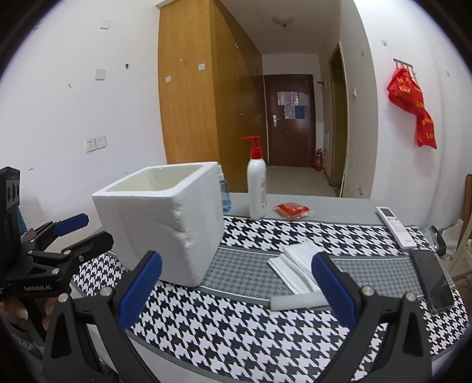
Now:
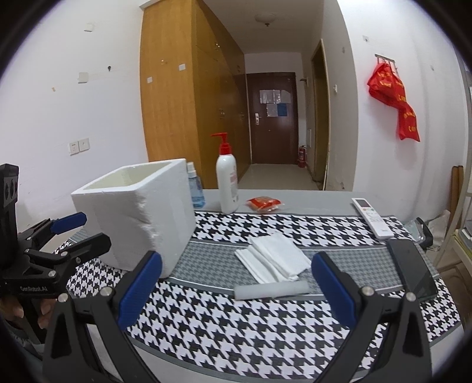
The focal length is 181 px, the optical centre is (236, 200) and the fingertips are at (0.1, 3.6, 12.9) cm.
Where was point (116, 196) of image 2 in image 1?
[148, 202]
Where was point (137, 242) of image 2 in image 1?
[170, 251]
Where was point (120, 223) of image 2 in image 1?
[151, 230]
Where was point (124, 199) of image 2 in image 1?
[158, 205]
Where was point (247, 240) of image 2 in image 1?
[279, 248]
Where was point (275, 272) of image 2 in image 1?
[309, 282]
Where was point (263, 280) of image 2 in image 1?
[298, 290]
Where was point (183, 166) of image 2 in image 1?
[216, 170]
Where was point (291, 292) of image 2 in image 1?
[325, 303]
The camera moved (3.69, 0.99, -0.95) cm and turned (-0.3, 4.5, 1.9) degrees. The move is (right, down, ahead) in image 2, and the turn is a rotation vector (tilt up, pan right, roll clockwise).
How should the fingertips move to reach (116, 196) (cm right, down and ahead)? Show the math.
Same point in image 1: (148, 202)
Lens distortion: too large to triangulate
Depth by eye ≈ 20.3 cm
Right of the camera ≈ -16.0 cm
Down from the camera ≈ -0.5 cm
Offset = (right, down, depth) - fingertips = (-16.0, -0.5, 20.3) - (0.1, 3.6, 12.9) = (-16.1, -4.1, 7.4) cm
Would closing now pinch that exact spot? no
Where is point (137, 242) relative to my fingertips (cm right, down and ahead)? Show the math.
Same point in image 1: (170, 251)
Lens distortion: too large to triangulate
Depth by eye ≈ 23.3 cm
Right of the camera ≈ -14.4 cm
Down from the camera ≈ 6.2 cm
Offset = (right, down, depth) - fingertips = (-14.4, 6.2, 23.3) - (0.1, 3.6, 12.9) = (-14.5, 2.6, 10.4) cm
Would closing now pinch that exact spot? no
